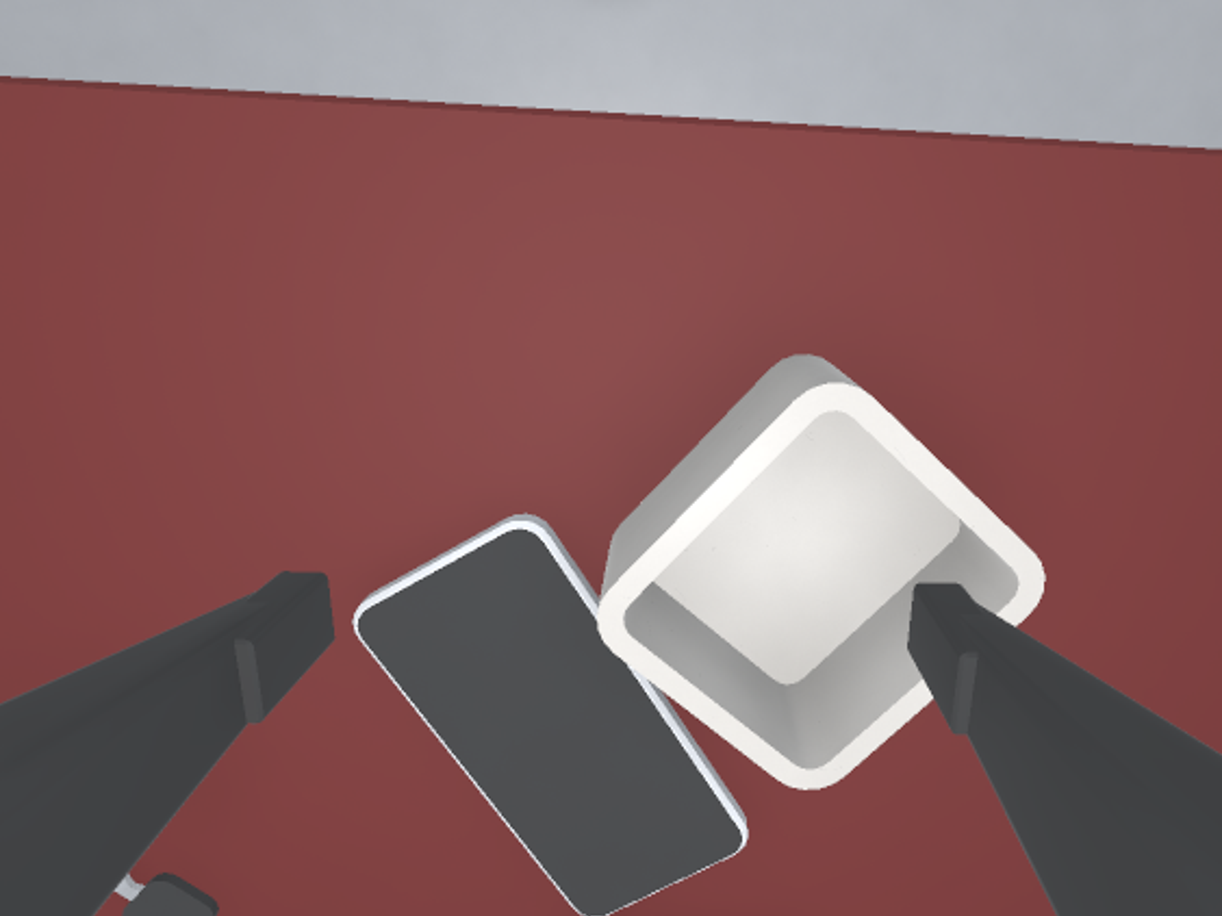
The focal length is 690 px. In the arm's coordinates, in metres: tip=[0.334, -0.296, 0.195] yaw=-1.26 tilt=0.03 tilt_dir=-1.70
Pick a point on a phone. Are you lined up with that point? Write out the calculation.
Phone: at (552, 717)
Going straight down, the gripper lands at: (643, 443)
Gap right in the image ~ -0.028 m
Gap up in the image ~ -0.090 m
Image right, in the arm's axes = (cos(yaw), sin(yaw)) = (cos(-1.26), sin(-1.26)) = (0.306, -0.952)
Image up, in the arm's axes = (-sin(yaw), cos(yaw)) = (0.952, 0.306)
Move = gap right * image right + gap up * image up = -0.028 * (0.306, -0.952) + (-0.090) * (0.952, 0.306) = (-0.094, -0.001) m
Target = tip + move = (0.334, -0.296) + (-0.094, -0.001) = (0.240, -0.297) m
Length of the move = sqrt((-0.094)**2 + (-0.001)**2) = 0.094 m
Lined up (within 0.02 m)? 0.094 >= 0.02, so no
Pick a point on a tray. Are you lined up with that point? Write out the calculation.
Tray: at (802, 574)
Going straight down, the gripper lands at: (643, 443)
Gap right in the image ~ 0.051 m
Gap up in the image ~ -0.042 m
Image right, in the arm's axes = (cos(yaw), sin(yaw)) = (cos(-1.26), sin(-1.26)) = (0.306, -0.952)
Image up, in the arm's axes = (-sin(yaw), cos(yaw)) = (0.952, 0.306)
Move = gap right * image right + gap up * image up = 0.051 * (0.306, -0.952) + (-0.042) * (0.952, 0.306) = (-0.024, -0.061) m
Target = tip + move = (0.334, -0.296) + (-0.024, -0.061) = (0.310, -0.357) m
Length of the move = sqrt((-0.024)**2 + (-0.061)**2) = 0.066 m
Lined up (within 0.02 m)? 0.066 >= 0.02, so no
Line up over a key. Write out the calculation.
Key: at (166, 906)
Going straight down, the gripper lands at: (643, 443)
Gap right in the image ~ -0.165 m
Gap up in the image ~ -0.172 m
Image right, in the arm's axes = (cos(yaw), sin(yaw)) = (cos(-1.26), sin(-1.26)) = (0.306, -0.952)
Image up, in the arm's axes = (-sin(yaw), cos(yaw)) = (0.952, 0.306)
Move = gap right * image right + gap up * image up = -0.165 * (0.306, -0.952) + (-0.172) * (0.952, 0.306) = (-0.214, 0.104) m
Target = tip + move = (0.334, -0.296) + (-0.214, 0.104) = (0.120, -0.192) m
Length of the move = sqrt((-0.214)**2 + 0.104**2) = 0.238 m
Lined up before the move (within 0.02 m)? 0.238 >= 0.02, so no
